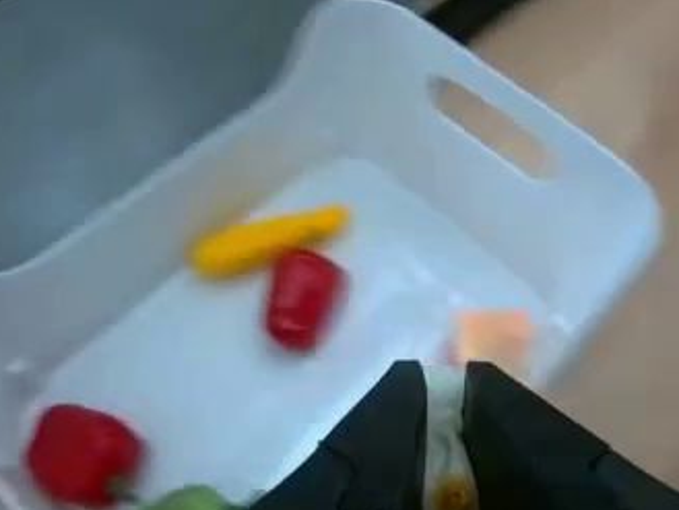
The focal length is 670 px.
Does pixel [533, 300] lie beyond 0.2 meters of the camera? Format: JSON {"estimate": true}
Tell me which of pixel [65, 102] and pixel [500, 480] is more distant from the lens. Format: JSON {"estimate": "pixel [65, 102]"}
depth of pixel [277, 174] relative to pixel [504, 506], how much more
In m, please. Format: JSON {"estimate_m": 0.202}
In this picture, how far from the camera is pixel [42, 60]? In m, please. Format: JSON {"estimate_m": 1.383}
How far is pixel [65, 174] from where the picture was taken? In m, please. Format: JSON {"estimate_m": 1.251}
